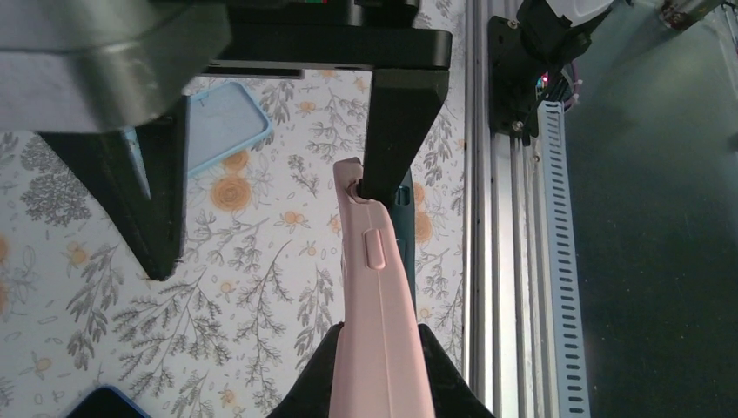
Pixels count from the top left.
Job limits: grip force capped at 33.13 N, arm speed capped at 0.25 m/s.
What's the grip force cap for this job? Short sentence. The grip force is capped at 33.13 N.
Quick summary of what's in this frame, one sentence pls A long pink object stands up from the bottom of the view near black gripper jaws, over a floral-patterned surface with a metal rail along its right side.
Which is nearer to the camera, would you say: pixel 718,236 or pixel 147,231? Pixel 147,231.
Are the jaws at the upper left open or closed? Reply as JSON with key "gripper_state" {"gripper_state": "open"}
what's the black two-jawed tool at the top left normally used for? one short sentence It's used to grasp and hold objects.
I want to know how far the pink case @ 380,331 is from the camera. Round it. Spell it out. Three inches.
